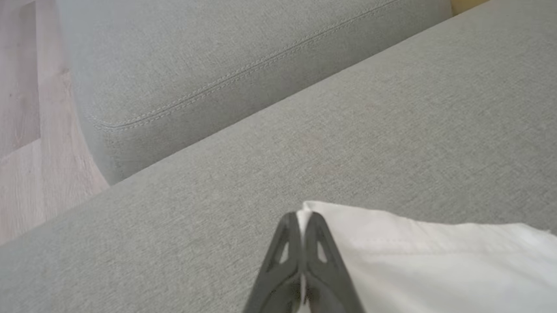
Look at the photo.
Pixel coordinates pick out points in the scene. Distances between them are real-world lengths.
The direct distance between point (205, 6) and point (151, 194) works out to 0.309 m.
Measured from the camera, point (40, 114) is 1.062 m away.
The range offset of point (136, 162) beyond point (83, 231) is 0.152 m.
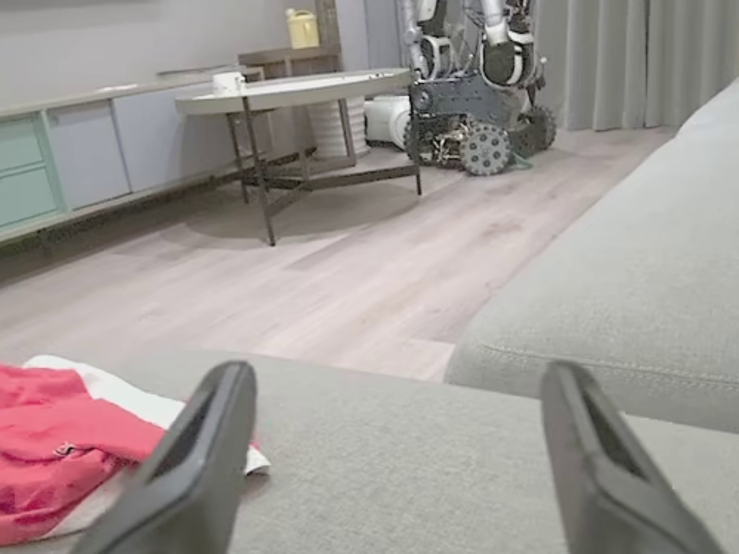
The direct distance between point (451, 139) and point (685, 16) works out to 1.285 m.
Measured from the camera, point (685, 16) is 3.342 m away.
The range offset of point (451, 139) beyond point (24, 485) is 2.674 m.
